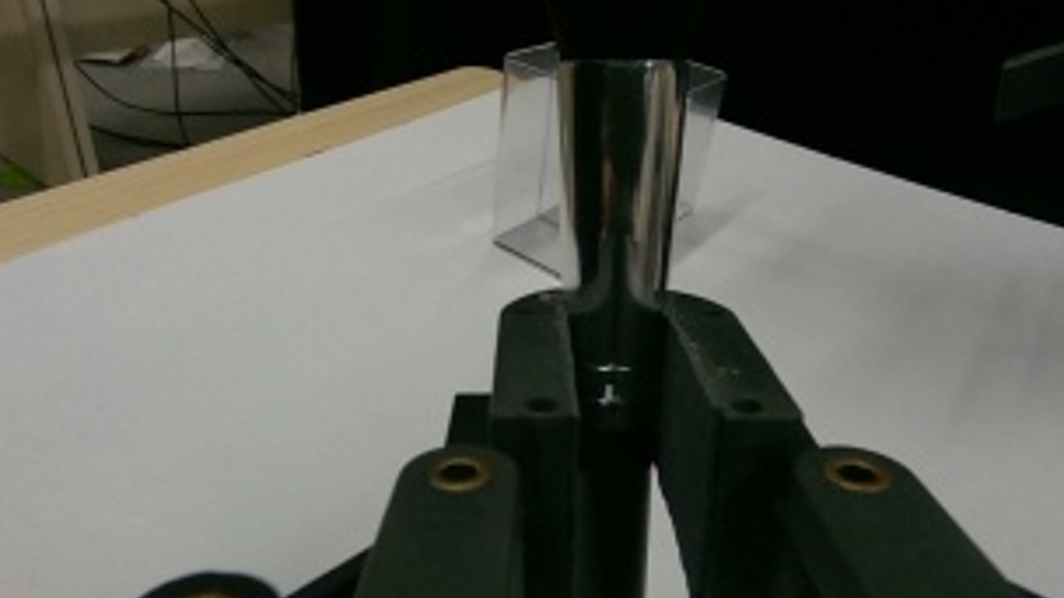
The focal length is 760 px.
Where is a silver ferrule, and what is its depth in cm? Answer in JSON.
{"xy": [617, 92], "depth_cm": 7.9}
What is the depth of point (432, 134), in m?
0.524
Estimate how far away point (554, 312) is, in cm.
9.0
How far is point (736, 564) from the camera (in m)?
0.071
